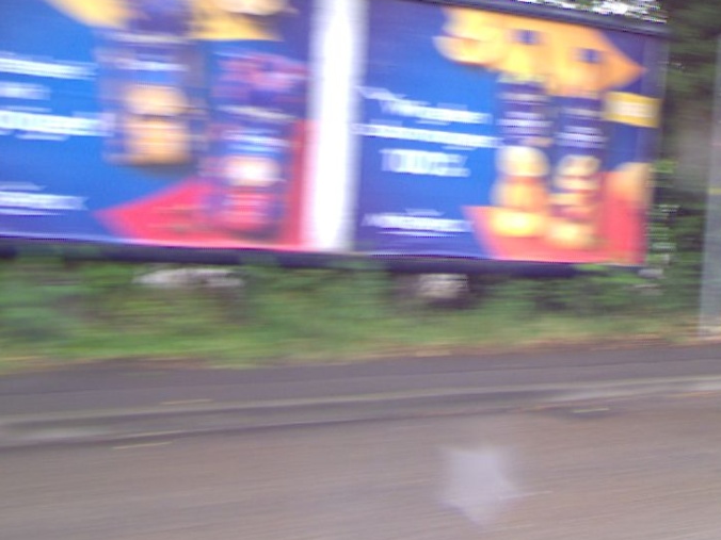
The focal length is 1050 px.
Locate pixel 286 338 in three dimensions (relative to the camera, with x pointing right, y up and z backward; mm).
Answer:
(-634, -583, -9645)

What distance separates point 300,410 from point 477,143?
169 inches

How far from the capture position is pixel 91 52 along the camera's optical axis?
9774 millimetres

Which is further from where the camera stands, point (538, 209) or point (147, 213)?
point (538, 209)

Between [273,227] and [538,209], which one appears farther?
[538,209]

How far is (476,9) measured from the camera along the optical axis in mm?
10930

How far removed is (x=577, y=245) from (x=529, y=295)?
795mm

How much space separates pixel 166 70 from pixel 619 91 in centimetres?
492

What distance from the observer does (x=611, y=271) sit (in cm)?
1139

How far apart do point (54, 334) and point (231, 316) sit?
63.7 inches

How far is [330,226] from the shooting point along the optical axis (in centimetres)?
1066

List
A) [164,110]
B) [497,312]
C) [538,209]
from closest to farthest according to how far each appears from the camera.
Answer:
[164,110]
[497,312]
[538,209]

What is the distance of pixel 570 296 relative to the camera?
37.6ft

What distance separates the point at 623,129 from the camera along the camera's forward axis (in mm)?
11617

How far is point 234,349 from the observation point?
9194 mm

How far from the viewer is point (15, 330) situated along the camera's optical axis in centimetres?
940

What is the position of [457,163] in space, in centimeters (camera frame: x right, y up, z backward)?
(104, 109, -1106)

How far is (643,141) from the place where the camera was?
11.8 m

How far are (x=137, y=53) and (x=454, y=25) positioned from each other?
3.22 meters

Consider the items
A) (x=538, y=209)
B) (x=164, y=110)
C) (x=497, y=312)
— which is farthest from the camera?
(x=538, y=209)

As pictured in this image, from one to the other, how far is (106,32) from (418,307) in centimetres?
421

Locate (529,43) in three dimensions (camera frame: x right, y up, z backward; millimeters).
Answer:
(1843, 2366, -11153)

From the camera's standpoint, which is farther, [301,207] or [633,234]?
[633,234]
